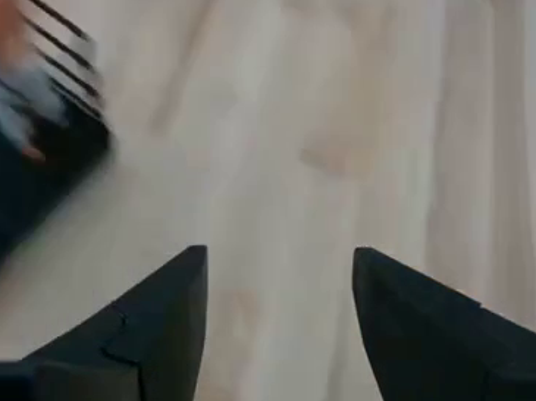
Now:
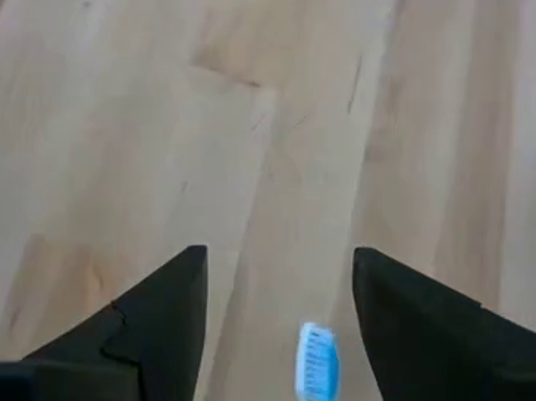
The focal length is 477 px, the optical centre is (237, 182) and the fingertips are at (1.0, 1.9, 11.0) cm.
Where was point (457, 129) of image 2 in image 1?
[492, 207]
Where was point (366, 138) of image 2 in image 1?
[426, 213]
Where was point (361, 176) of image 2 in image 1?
[426, 242]
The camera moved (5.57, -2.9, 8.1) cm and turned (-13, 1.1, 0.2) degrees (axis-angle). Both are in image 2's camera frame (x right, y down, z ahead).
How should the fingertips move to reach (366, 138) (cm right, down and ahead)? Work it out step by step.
In image 1: (426, 213)
Lens distortion: small
With the camera's turn undone = (426, 213) rotated by (13, -1.1, -0.2) degrees = (417, 104)
Disparity in x = 417 - 366 = 51 px
Pixels from centre = 417 - 237 = 180 px
Depth = (focal length × move right - pixels from centre × move ahead) / disparity = (477 × 5.57 - 180 × 8.1) / 51 = (2656.89 - 1458) / 51 = 1198.89 / 51 = 23.5 cm
Right of the camera = (x - centre x) × depth / focal length = (366 - 237) × 23.5 / 477 = 6.4 cm
Down from the camera = (y - centre y) × depth / focal length = (138 - 182) × 23.5 / 477 = -2.2 cm
Offset = (right, down, depth) - fingertips = (6.4, -2.2, 23.5) - (1.0, 1.9, 11.0) = (5.4, -4.1, 12.5) cm
If I closed now, would that point be between the fingertips? no
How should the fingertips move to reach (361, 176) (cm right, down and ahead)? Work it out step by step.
In image 1: (426, 242)
Lens distortion: small
With the camera's turn undone = (426, 242) rotated by (13, -1.1, -0.2) degrees = (415, 133)
Disparity in x = 415 - 361 = 54 px
Pixels from centre = 415 - 237 = 178 px
Depth = (focal length × move right - pixels from centre × move ahead) / disparity = (477 × 5.57 - 178 × 8.1) / 54 = (2656.89 - 1441.8) / 54 = 1215.09 / 54 = 22.5 cm
Right of the camera = (x - centre x) × depth / focal length = (361 - 237) × 22.5 / 477 = 5.8 cm
Down from the camera = (y - centre y) × depth / focal length = (176 - 182) × 22.5 / 477 = -0.3 cm
Offset = (right, down, depth) - fingertips = (5.8, -0.3, 22.5) - (1.0, 1.9, 11.0) = (4.8, -2.2, 11.5) cm
If I closed now, would that point be between the fingertips? no
